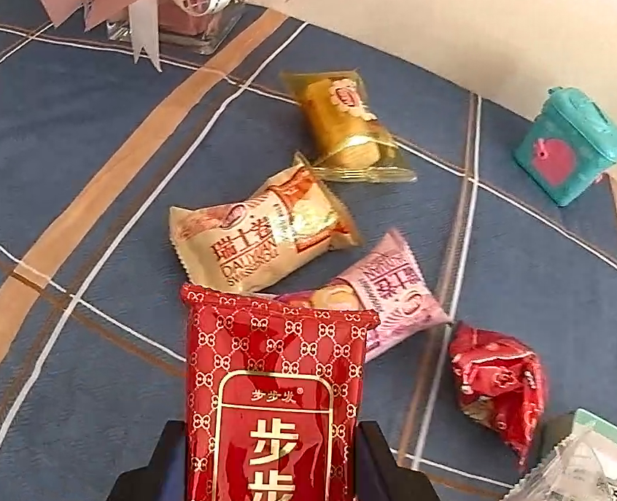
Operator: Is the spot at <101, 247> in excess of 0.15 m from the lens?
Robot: Yep
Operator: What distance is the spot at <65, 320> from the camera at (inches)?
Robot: ~8.1 in
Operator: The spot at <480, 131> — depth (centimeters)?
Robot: ~40.3 cm
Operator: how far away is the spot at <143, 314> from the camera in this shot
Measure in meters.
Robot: ~0.220 m
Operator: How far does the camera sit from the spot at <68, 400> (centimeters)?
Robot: ~18.4 cm
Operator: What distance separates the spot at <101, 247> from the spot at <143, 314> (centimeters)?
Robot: ~5.1 cm
